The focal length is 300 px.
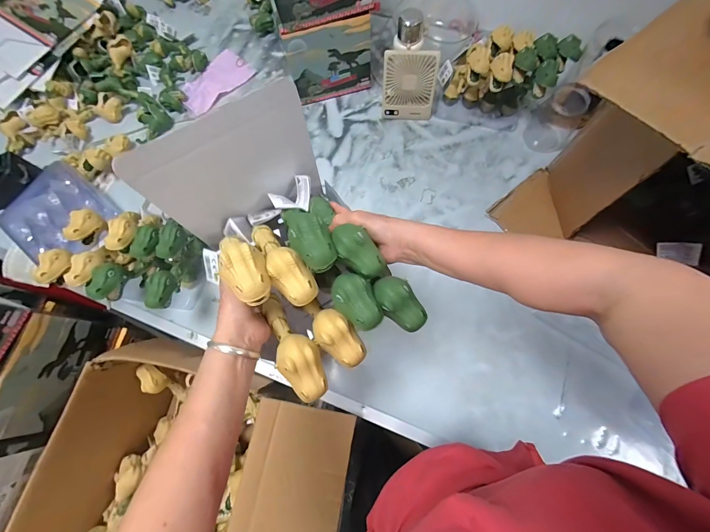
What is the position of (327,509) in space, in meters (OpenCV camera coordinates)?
(-0.047, 0.415, 0.516)

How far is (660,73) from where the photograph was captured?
385 millimetres

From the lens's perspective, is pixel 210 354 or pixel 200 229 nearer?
pixel 210 354

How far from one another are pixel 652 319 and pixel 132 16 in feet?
4.918

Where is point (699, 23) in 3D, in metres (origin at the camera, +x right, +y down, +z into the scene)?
(0.419, -0.296, 0.368)

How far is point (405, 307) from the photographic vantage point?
35.4cm

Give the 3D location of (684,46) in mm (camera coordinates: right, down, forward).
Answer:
(408, -272, 374)

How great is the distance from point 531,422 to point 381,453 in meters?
0.392

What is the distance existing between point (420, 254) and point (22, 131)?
1195 mm

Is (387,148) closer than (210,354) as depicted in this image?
No

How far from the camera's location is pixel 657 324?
0.209 m

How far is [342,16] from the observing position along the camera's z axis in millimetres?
688

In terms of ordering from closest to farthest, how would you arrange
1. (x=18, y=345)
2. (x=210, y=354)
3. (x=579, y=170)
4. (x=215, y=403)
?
(x=215, y=403)
(x=210, y=354)
(x=18, y=345)
(x=579, y=170)

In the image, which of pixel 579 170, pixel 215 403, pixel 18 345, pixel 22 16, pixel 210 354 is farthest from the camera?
pixel 22 16

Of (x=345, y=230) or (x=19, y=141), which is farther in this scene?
(x=19, y=141)

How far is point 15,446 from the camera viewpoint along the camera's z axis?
21.97 inches

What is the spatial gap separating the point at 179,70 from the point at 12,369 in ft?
2.906

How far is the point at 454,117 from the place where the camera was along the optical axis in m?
0.838

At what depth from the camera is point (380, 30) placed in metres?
0.920

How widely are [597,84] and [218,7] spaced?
1199 millimetres

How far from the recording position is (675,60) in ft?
1.251

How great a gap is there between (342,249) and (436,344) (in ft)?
1.318

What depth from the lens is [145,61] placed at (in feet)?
3.025
